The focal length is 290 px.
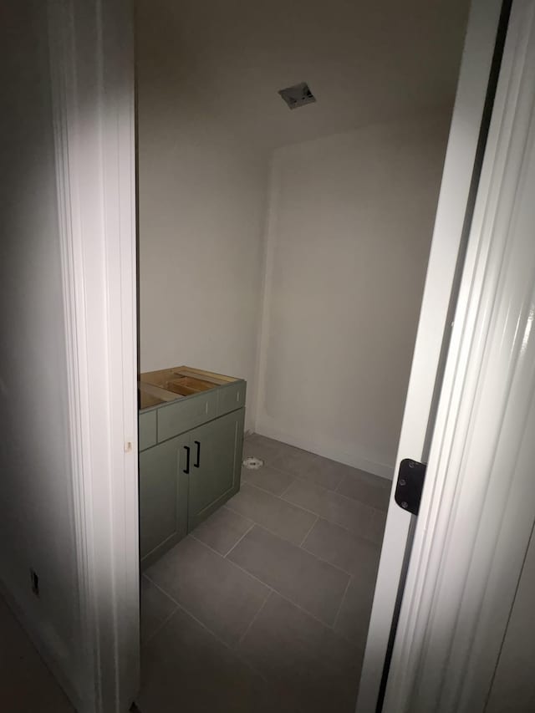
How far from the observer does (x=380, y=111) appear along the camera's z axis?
2100mm

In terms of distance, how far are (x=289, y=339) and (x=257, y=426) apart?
107 centimetres

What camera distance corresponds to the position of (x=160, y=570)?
1570mm

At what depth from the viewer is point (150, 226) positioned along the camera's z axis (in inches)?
77.2

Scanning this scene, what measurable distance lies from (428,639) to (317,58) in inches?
95.9

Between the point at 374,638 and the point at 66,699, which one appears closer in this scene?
the point at 374,638

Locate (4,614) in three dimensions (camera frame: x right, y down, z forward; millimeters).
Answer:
(-1198, 1177, 1307)

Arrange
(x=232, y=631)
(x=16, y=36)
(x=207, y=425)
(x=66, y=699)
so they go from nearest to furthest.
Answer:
(x=16, y=36) < (x=66, y=699) < (x=232, y=631) < (x=207, y=425)

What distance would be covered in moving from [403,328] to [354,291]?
1.70ft

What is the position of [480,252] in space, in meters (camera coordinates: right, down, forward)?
(0.28, -0.14, 0.38)

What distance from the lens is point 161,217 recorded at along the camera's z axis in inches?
79.6

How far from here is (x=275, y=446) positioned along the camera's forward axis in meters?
2.98

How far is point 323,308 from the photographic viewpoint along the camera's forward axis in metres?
2.70

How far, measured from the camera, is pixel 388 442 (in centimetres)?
250

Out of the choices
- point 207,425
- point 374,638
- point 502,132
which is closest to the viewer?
point 502,132

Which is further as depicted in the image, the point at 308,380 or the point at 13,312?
the point at 308,380

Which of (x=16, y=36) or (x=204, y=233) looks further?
(x=204, y=233)

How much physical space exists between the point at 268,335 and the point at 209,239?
114 cm

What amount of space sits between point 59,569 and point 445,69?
3092 millimetres

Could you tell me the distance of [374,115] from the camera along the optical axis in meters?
2.15

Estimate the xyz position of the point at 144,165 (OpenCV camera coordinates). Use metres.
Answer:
(-0.79, -1.22, 1.84)

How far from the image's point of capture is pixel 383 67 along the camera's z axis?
5.52 feet

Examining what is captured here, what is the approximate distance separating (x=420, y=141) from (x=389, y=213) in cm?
51
